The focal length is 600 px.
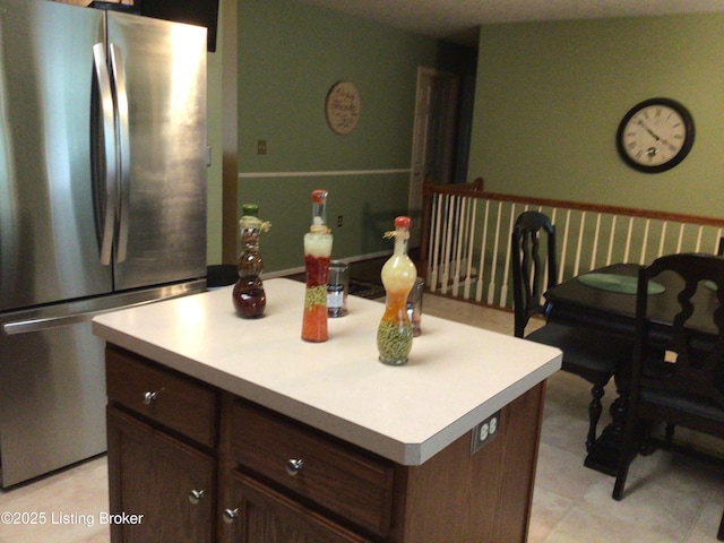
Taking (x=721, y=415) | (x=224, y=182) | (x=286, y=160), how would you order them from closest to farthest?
1. (x=721, y=415)
2. (x=224, y=182)
3. (x=286, y=160)

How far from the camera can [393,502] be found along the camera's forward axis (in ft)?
3.35

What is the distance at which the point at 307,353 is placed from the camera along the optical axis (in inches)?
52.6

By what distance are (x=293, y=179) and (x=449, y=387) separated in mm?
4528

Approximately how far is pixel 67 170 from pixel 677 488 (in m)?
2.69

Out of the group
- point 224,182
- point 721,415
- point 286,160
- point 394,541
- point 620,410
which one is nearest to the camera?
point 394,541

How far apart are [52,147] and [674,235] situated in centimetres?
455

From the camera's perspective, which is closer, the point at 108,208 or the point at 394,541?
the point at 394,541

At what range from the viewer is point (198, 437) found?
1.34m

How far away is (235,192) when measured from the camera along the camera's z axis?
4.63 metres

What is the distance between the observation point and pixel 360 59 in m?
5.87

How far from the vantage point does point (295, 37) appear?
17.1ft

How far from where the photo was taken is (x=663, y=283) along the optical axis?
2.71 m

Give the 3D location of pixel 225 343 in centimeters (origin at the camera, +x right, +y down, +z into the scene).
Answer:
(-31, 17, 138)

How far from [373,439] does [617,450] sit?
2.02m

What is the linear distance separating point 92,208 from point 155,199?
255 millimetres

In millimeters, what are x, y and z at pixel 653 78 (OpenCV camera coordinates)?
(2370, -1569, 4887)

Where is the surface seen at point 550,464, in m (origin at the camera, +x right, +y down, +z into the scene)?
(0.82, 0.84, 2.63)

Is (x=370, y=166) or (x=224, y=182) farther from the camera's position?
(x=370, y=166)

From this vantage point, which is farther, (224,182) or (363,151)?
(363,151)

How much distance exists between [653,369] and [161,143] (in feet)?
7.19

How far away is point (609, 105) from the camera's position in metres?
5.12

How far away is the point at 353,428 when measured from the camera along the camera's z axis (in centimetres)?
102
